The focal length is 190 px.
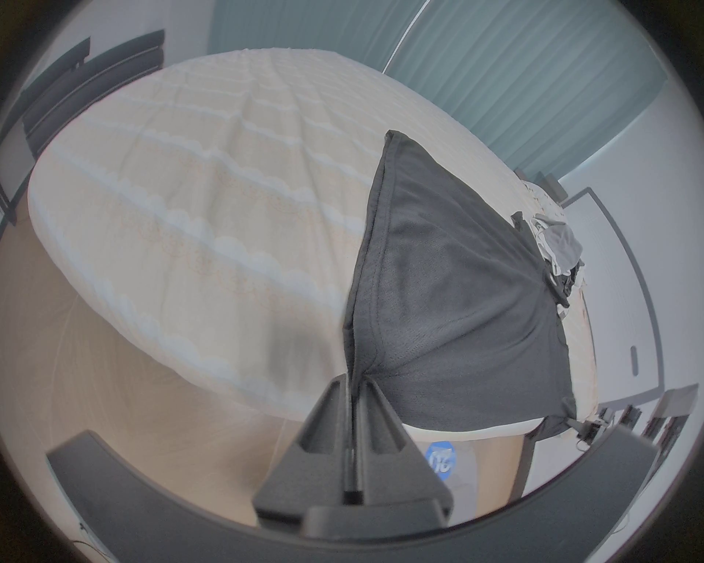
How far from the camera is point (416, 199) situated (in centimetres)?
21.4

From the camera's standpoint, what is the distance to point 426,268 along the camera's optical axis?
0.570 feet

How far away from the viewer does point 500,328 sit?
193 mm

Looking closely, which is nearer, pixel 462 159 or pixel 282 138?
pixel 282 138

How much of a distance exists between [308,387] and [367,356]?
0.047m

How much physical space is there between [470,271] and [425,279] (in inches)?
3.17

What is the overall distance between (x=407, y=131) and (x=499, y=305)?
40.3 centimetres

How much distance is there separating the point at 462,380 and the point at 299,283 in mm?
169

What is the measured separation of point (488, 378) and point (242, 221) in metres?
0.280

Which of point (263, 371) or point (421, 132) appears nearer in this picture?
point (263, 371)

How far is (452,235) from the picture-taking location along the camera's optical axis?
0.215 m

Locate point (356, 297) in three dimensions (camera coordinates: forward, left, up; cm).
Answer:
(14.0, -0.4, -1.2)

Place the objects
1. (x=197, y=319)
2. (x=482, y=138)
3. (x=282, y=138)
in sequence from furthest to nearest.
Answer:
(x=482, y=138), (x=282, y=138), (x=197, y=319)

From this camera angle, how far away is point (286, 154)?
0.180 m

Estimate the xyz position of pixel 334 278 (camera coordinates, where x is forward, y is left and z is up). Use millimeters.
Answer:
(149, 14, 3)

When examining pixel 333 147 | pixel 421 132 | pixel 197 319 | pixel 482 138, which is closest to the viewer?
pixel 197 319

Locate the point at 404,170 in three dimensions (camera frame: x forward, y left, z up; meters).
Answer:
(0.239, -0.073, 0.157)

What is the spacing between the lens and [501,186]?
55.1 cm

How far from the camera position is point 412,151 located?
0.879 feet

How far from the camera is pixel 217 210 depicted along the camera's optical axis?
12.8cm

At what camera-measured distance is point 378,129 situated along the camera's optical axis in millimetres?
293

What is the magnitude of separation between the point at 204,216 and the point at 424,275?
7.64 inches

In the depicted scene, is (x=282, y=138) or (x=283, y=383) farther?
(x=282, y=138)
